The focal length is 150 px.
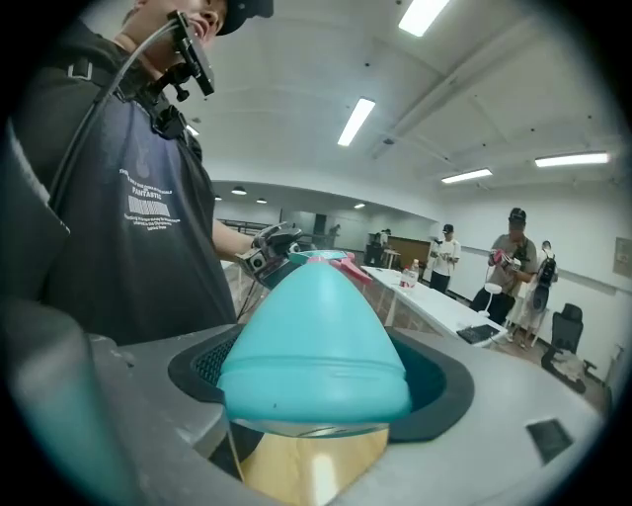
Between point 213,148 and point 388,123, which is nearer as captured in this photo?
point 388,123

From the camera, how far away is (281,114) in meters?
2.747

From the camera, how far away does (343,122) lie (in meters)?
2.787

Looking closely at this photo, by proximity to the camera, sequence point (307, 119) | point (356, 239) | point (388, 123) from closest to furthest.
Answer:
point (388, 123) < point (307, 119) < point (356, 239)

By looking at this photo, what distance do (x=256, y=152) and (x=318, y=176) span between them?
1741 mm

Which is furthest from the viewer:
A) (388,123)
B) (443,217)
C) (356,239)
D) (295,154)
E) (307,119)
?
(356,239)

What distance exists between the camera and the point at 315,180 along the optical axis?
3.763 metres

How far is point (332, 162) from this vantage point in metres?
3.605

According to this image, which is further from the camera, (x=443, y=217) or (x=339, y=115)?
(x=443, y=217)

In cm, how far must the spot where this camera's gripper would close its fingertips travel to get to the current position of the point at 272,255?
23.0

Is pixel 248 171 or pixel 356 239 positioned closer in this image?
pixel 248 171

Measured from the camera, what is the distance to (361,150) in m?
3.508

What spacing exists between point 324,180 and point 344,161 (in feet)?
2.450

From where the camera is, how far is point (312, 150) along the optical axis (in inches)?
134.82

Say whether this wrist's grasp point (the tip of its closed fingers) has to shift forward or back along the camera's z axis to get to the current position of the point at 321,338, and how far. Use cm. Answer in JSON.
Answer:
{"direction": "back", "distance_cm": 5.4}

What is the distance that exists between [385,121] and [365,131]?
56.4cm

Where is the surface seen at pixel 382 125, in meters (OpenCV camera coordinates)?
(1.461, -2.705, 2.456)

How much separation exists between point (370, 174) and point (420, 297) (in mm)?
3747

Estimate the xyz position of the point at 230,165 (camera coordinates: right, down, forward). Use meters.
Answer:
(-2.206, -2.274, 3.325)

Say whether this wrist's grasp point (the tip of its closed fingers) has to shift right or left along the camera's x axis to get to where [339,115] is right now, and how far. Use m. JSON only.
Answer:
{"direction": "right", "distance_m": 0.557}

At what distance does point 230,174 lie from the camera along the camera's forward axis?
3.431m

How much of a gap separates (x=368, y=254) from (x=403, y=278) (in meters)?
3.346

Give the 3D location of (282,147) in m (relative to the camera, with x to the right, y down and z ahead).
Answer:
(-0.794, -2.638, 3.308)

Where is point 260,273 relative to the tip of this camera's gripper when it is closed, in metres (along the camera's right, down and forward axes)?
(-0.111, -0.006, 0.207)

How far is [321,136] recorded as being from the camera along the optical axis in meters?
3.261

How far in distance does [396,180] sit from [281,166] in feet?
10.848

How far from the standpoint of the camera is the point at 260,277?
0.315 meters
